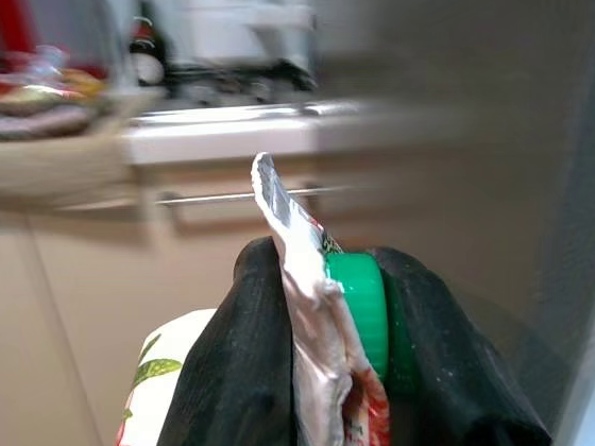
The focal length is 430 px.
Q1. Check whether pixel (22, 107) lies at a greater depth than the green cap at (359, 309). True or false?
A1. True

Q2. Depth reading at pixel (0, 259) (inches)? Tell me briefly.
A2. Depth: 22.6 inches.

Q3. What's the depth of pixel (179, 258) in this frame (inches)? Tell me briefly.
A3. Approximately 23.6 inches.

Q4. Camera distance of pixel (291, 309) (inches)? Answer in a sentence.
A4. It's 2.6 inches away.

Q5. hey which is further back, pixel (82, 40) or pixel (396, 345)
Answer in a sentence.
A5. The more distant is pixel (82, 40).

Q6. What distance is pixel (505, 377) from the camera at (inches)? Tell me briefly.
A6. Close to 2.4 inches.

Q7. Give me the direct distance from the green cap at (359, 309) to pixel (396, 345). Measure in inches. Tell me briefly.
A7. ~0.3 inches

